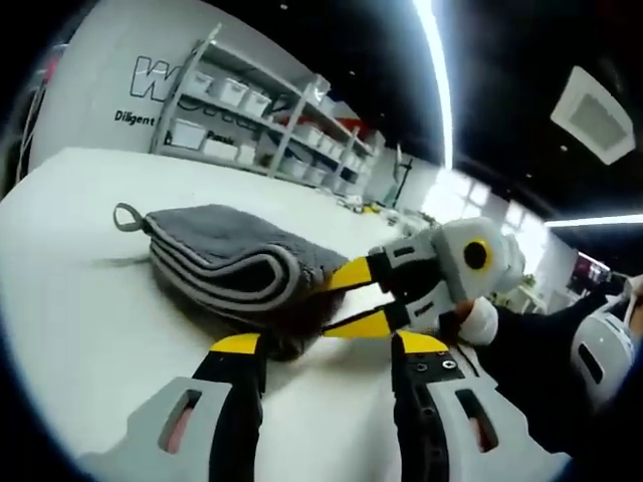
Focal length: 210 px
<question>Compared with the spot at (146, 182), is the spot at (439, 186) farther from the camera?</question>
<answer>yes</answer>
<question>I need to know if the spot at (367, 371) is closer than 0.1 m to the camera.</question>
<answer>no</answer>
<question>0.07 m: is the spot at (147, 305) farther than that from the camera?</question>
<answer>yes</answer>
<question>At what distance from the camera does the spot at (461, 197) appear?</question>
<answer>about 4.62 m</answer>
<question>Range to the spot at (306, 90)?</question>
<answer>about 2.26 m</answer>
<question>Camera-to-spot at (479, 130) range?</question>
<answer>about 2.72 m</answer>
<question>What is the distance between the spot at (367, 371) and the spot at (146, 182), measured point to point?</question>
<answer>about 0.55 m</answer>
